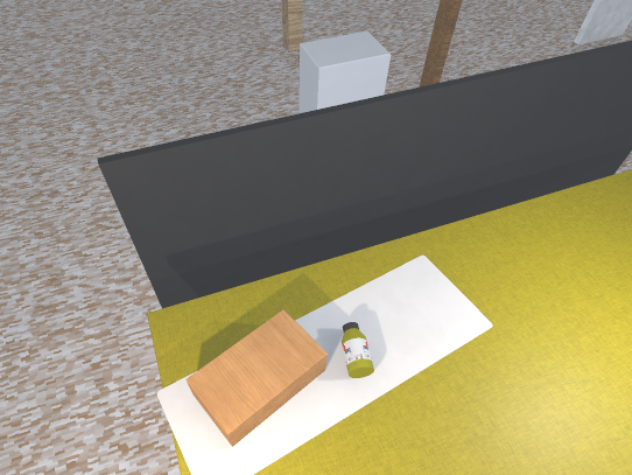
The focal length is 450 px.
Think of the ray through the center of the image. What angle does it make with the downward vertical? 42 deg
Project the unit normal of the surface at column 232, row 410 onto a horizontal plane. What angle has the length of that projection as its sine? 0 deg
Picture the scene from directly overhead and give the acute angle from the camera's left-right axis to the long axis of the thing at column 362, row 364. 81 deg
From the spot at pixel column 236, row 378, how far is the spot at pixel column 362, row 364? 9 inches
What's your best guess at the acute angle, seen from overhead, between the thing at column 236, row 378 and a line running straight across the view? 42 deg
